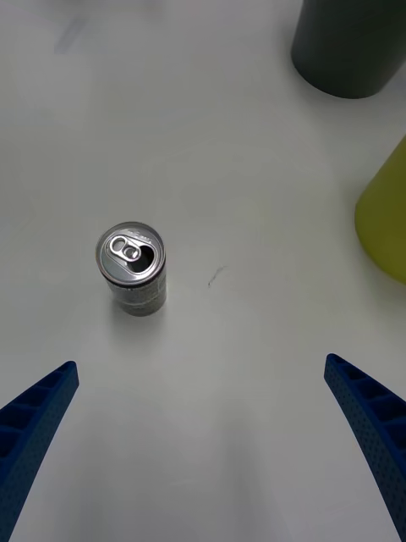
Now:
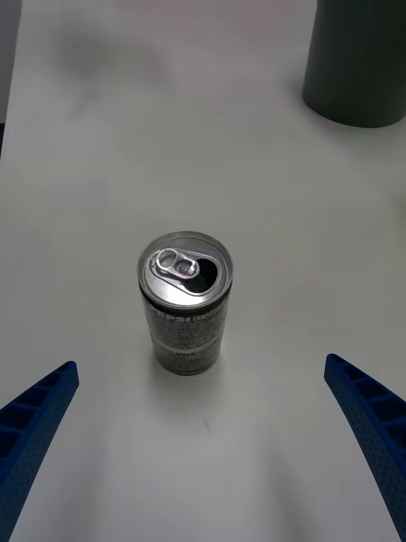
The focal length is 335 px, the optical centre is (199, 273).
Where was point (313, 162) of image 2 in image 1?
[282, 132]
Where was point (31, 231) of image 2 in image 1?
[21, 182]
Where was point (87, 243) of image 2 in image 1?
[69, 198]
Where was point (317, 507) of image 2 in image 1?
[212, 410]
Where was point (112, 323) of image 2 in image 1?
[85, 270]
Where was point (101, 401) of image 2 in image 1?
[73, 329]
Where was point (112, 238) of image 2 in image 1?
[90, 195]
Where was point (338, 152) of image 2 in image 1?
[309, 123]
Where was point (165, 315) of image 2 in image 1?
[114, 284]
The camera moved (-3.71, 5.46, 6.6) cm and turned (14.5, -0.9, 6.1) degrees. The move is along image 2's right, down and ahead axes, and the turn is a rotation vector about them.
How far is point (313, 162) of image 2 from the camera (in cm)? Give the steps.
Same point in image 1: (282, 132)
Lens distortion: small
Corrected for the turn = (282, 132) rotated by (-14.5, 0.9, -6.1) degrees = (271, 216)
Shift in y = 216 - 162 = 54 px
Pixels from centre = 216 - 273 = -57 px
Depth = (focal length · move down - pixels from centre · move ahead) / shift = (335 · 5.46 - (-57) · 6.6) / 54 = (1829.1 - (-376.2)) / 54 = 2205.3 / 54 = 40.8 cm
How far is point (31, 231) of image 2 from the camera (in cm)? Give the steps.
Same point in image 1: (21, 182)
Lens distortion: small
Corrected for the turn = (21, 182) rotated by (-14.5, 0.9, -6.1) degrees = (29, 287)
Shift in y = 287 - 231 = 56 px
Pixels from centre = 287 - 273 = 14 px
Depth = (focal length · move down - pixels from centre · move ahead) / shift = (335 · 5.46 - 14 · 6.6) / 56 = (1829.1 - 92.4) / 56 = 1736.7 / 56 = 31.0 cm
